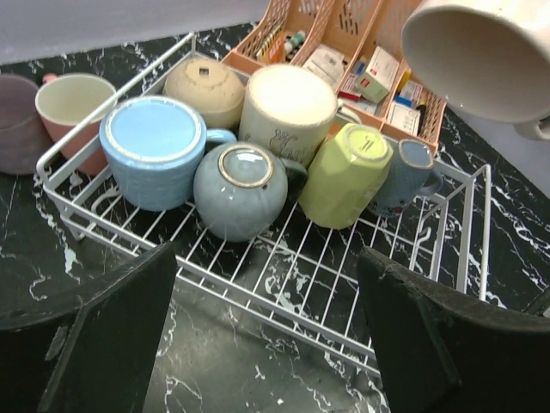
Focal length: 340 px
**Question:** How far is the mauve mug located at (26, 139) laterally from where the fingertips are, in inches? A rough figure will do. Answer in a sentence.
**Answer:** For the fingers to line up with the mauve mug located at (26, 139), the hand should shift 11 in left.

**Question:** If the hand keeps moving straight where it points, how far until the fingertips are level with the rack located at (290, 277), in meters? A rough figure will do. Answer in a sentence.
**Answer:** The remaining forward travel before the fingers are even with the rack located at (290, 277) is 0.12 m.

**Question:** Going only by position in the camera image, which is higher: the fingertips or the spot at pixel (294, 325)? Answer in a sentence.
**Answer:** In the camera image, the fingertips appear higher than the spot at pixel (294, 325).

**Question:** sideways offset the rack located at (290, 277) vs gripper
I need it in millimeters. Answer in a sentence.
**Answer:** The off-center distance of the rack located at (290, 277) from the gripper centerline is 28 mm right.

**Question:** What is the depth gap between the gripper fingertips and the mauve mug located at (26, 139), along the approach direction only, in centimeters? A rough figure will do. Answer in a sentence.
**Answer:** For the fingertips to be even with the mauve mug located at (26, 139), the arm must advance 22 cm.

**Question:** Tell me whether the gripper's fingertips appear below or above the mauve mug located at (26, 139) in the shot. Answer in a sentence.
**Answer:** In the shot, the gripper's fingertips are below the mauve mug located at (26, 139).

